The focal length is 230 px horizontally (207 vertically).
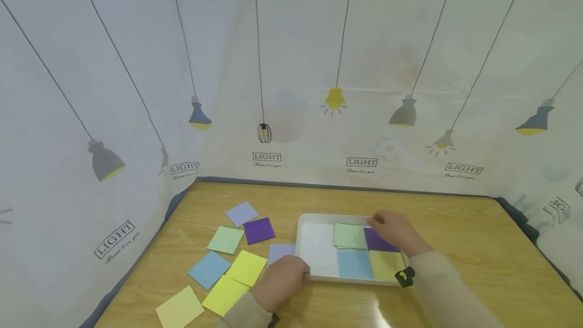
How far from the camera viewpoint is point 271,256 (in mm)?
569

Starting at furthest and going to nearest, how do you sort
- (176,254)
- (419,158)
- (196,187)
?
(196,187) → (419,158) → (176,254)

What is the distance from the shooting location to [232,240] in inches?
23.87

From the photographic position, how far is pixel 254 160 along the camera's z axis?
733 millimetres

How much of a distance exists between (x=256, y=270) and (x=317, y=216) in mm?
211

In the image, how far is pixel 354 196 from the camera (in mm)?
763

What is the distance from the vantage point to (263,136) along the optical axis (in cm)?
67.7

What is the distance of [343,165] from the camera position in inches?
27.87

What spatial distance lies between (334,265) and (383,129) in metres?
0.416

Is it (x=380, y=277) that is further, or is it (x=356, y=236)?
(x=356, y=236)

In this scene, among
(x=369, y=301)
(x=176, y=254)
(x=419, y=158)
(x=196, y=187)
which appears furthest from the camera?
(x=196, y=187)

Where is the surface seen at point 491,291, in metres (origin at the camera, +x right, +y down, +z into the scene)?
(0.421, 0.297, 0.479)

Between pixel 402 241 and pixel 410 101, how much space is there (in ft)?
1.229

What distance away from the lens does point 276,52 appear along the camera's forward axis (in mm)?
531

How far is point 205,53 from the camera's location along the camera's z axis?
1.736ft

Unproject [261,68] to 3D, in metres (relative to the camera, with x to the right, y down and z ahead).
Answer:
(-0.071, -0.258, 0.555)

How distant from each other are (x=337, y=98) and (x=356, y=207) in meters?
0.361

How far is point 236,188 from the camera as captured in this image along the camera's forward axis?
795 mm

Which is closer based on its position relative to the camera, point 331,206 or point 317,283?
point 317,283

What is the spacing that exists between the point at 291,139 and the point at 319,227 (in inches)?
11.34

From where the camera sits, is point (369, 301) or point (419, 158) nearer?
point (369, 301)

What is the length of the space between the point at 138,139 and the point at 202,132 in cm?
17.1

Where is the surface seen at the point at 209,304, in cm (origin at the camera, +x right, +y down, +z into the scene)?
(-17.2, 33.2, 48.6)
